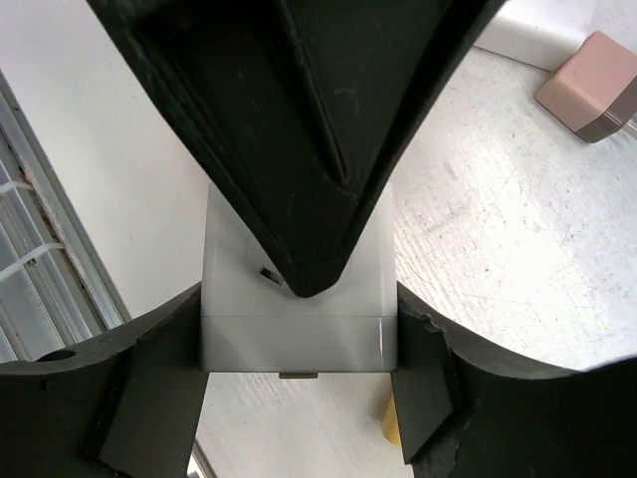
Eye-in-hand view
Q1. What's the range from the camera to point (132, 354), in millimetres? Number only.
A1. 79

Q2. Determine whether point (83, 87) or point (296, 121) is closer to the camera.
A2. point (296, 121)

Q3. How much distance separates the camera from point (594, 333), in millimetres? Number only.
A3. 223

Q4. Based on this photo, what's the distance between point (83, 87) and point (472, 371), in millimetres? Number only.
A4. 280

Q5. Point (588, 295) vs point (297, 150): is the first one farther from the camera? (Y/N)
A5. Y

